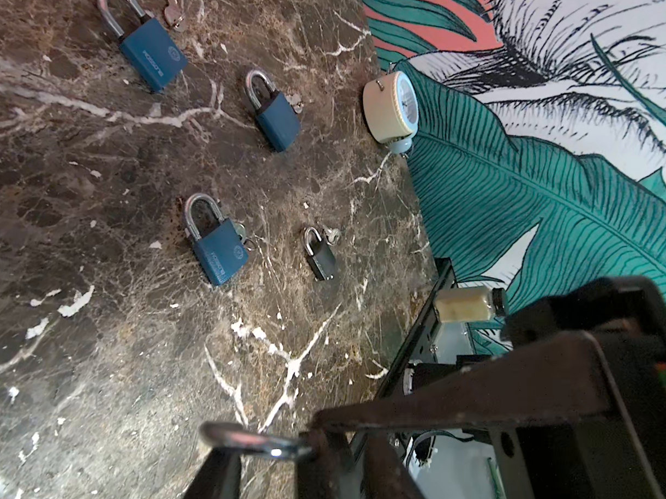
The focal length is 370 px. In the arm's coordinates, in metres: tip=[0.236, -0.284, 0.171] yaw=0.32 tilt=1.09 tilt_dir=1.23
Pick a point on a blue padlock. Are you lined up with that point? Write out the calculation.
Blue padlock: at (273, 113)
Going straight down, the gripper lands at: (57, 409)
Gap right in the image ≈ 0.133 m
Gap up in the image ≈ 0.229 m
Image right, in the arm's axes = (cos(yaw), sin(yaw)) = (cos(0.32), sin(0.32)) = (0.949, 0.315)
Image up, in the arm's axes = (-sin(yaw), cos(yaw)) = (-0.315, 0.949)
Move = gap right * image right + gap up * image up = 0.133 * (0.949, 0.315) + 0.229 * (-0.315, 0.949) = (0.054, 0.259) m
New position = tip + move = (0.236, -0.284) + (0.054, 0.259) = (0.290, -0.025) m
Length of the move = sqrt(0.054^2 + 0.259^2) = 0.265 m
Lined up (within 0.02 m)? 0.265 >= 0.02, so no
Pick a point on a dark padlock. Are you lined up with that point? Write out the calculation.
Dark padlock: at (321, 254)
Going straight down, the gripper lands at: (57, 409)
Gap right in the image ≈ 0.216 m
Gap up in the image ≈ 0.121 m
Image right, in the arm's axes = (cos(yaw), sin(yaw)) = (cos(0.32), sin(0.32)) = (0.949, 0.315)
Image up, in the arm's axes = (-sin(yaw), cos(yaw)) = (-0.315, 0.949)
Move = gap right * image right + gap up * image up = 0.216 * (0.949, 0.315) + 0.121 * (-0.315, 0.949) = (0.167, 0.183) m
New position = tip + move = (0.236, -0.284) + (0.167, 0.183) = (0.403, -0.101) m
Length of the move = sqrt(0.167^2 + 0.183^2) = 0.248 m
Lined up (within 0.02 m)? 0.248 >= 0.02, so no
